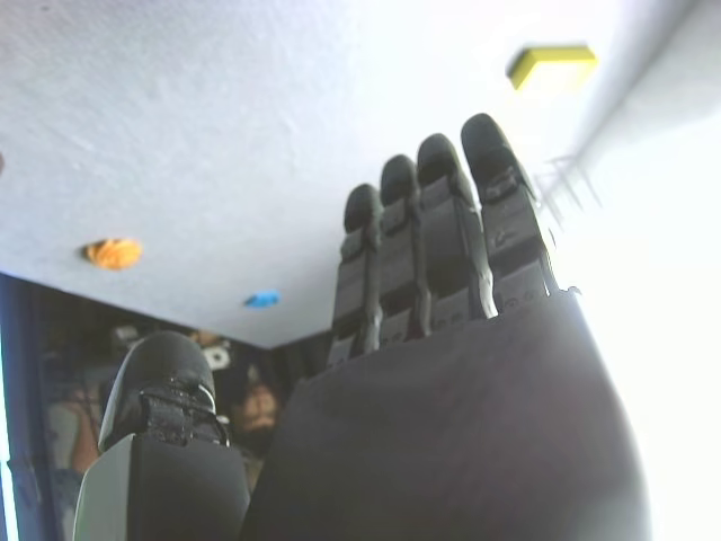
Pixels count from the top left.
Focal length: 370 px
In this photo, of the spot at pixel 274,247 and the spot at pixel 479,33, the one closer to the camera is the spot at pixel 479,33.
Along the camera's viewing axis, the spot at pixel 473,63 is 29 centimeters out.
The spot at pixel 88,33 has a depth from the camera of 17 centimeters.
